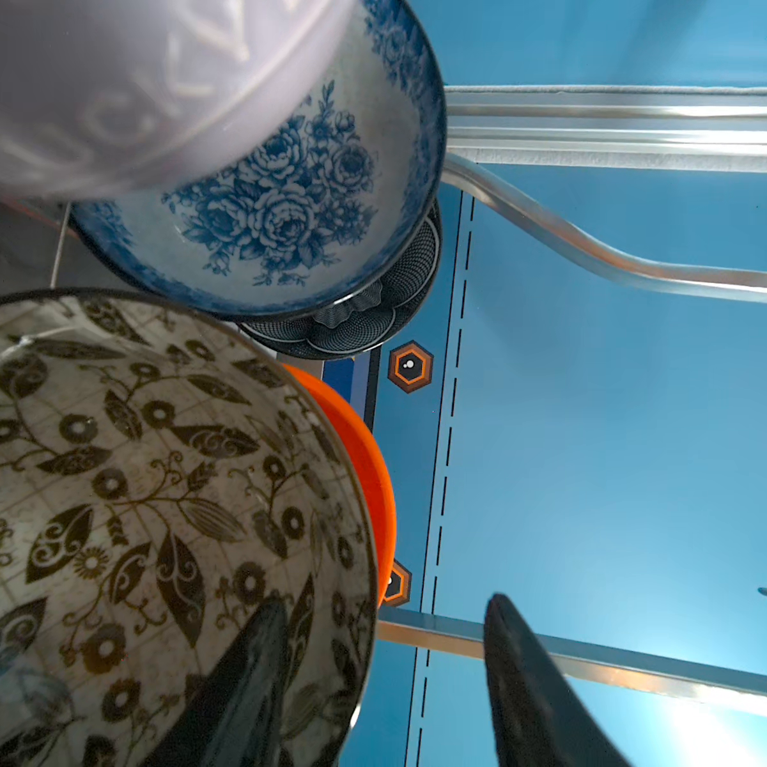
Query: In the wrist camera image, does the orange bowl @ <365, 449> need to be moved right or left to be at the leaf-patterned bowl @ <139, 483>?
Result: left
Query: Picture the gripper moving 20 cm forward the way it points: would its fingertips end up past the orange bowl @ <365, 449>?
Result: Yes
Query: In the direction the gripper is pointing, would moving 2 cm leave the fingertips short of the leaf-patterned bowl @ <139, 483>?
Result: Yes
